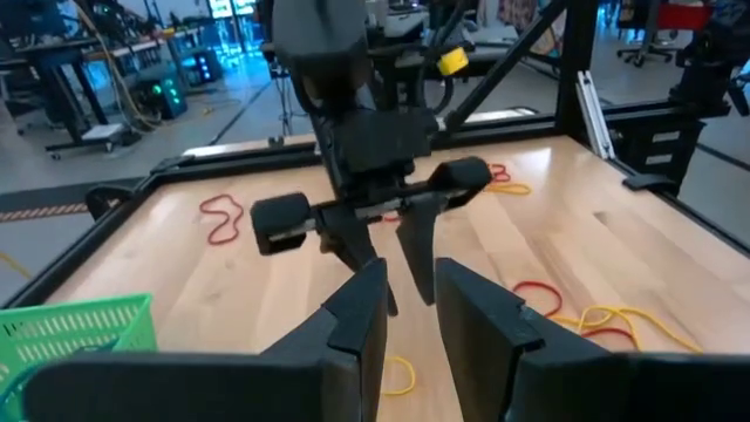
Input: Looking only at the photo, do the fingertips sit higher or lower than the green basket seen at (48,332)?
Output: Higher.
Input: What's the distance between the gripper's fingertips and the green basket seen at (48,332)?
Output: 37.4 centimetres.
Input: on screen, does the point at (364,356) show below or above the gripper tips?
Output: Below.
